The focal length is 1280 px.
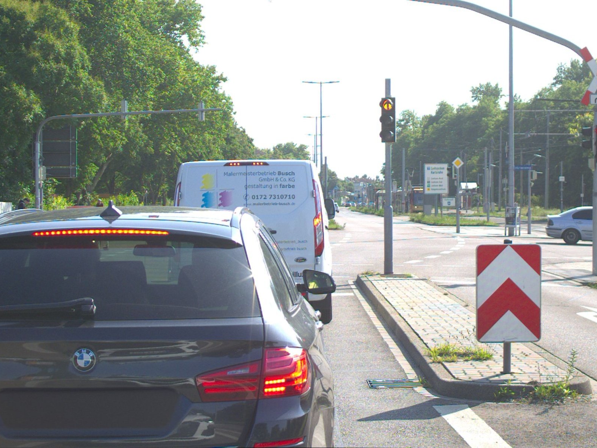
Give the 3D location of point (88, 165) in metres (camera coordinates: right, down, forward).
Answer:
(-11.98, -3.30, 72.75)

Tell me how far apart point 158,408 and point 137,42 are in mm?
62160

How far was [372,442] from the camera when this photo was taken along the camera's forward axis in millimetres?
8022

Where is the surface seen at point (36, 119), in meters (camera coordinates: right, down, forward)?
(-11.50, -4.54, 55.90)

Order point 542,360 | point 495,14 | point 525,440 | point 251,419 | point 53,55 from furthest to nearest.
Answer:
point 53,55 > point 495,14 > point 542,360 > point 525,440 > point 251,419

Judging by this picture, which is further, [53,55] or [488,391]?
[53,55]

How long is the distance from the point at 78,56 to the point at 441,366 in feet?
166

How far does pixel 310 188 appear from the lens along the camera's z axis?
48.4ft

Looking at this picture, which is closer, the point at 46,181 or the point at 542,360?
the point at 542,360

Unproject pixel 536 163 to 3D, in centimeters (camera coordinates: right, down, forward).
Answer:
(1024, -257, 5511)

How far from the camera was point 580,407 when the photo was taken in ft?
30.2

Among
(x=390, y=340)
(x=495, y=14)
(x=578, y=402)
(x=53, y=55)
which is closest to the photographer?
(x=578, y=402)

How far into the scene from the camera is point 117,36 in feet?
216

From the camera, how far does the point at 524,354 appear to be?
11588 mm

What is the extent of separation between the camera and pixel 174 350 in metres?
4.52

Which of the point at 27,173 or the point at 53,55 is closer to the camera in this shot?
the point at 53,55

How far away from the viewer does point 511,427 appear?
8618 mm

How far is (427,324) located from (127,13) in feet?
178

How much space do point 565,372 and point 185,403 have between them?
20.7 ft

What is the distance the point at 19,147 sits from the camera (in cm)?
5637

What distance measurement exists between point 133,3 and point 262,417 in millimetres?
62894

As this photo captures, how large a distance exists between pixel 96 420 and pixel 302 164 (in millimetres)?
10342

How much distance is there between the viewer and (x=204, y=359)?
14.9 feet
